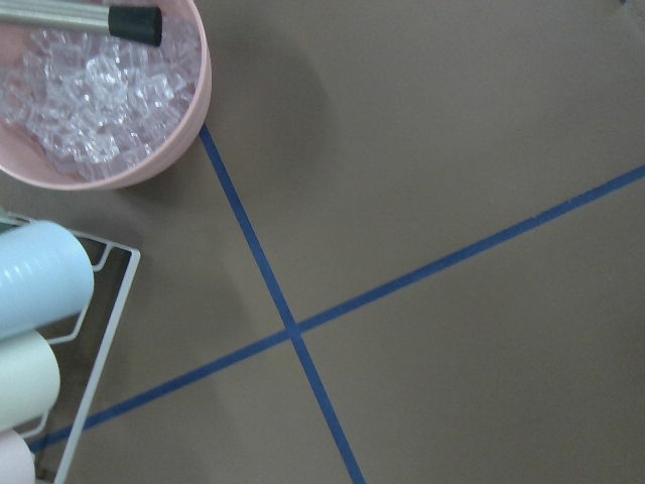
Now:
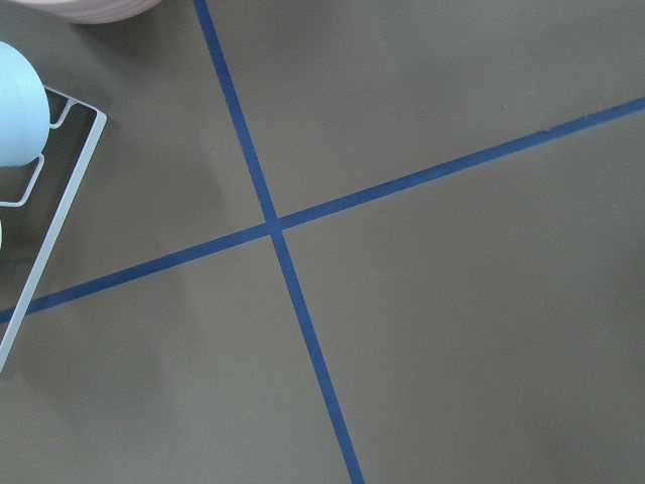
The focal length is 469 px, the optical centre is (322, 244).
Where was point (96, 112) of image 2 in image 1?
[131, 252]
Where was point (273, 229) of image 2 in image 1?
[293, 333]
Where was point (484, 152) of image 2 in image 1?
[477, 244]
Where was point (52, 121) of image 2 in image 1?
[95, 264]
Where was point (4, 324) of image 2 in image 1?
[63, 440]
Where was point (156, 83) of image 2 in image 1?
[180, 216]
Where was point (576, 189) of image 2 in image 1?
[570, 267]
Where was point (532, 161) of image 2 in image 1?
[524, 247]
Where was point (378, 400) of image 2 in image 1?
out of view
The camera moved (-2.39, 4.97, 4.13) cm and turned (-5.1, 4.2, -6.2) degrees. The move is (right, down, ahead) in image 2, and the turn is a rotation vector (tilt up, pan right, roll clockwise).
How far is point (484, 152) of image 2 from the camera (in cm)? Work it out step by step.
Same point in image 1: (477, 244)
Lens distortion: small
Corrected for the turn = (477, 244) rotated by (5.1, -4.2, 6.2) degrees = (441, 217)
Shift in y = 217 - 152 = 65 px
Pixels from centre = 217 - 244 = -27 px
Depth = (focal length * move down - pixels from centre * move ahead) / shift = (469 * 4.97 - (-27) * 4.13) / 65 = (2330.93 - (-111.51)) / 65 = 2442.44 / 65 = 37.6 cm
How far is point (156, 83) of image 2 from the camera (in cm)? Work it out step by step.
Same point in image 1: (180, 216)
Lens distortion: small
Corrected for the turn = (180, 216) rotated by (5.1, -4.2, 6.2) degrees = (146, 155)
Shift in y = 155 - 83 = 72 px
Pixels from centre = 155 - 244 = -89 px
Depth = (focal length * move down - pixels from centre * move ahead) / shift = (469 * 4.97 - (-89) * 4.13) / 72 = (2330.93 - (-367.57)) / 72 = 2698.5 / 72 = 37.5 cm
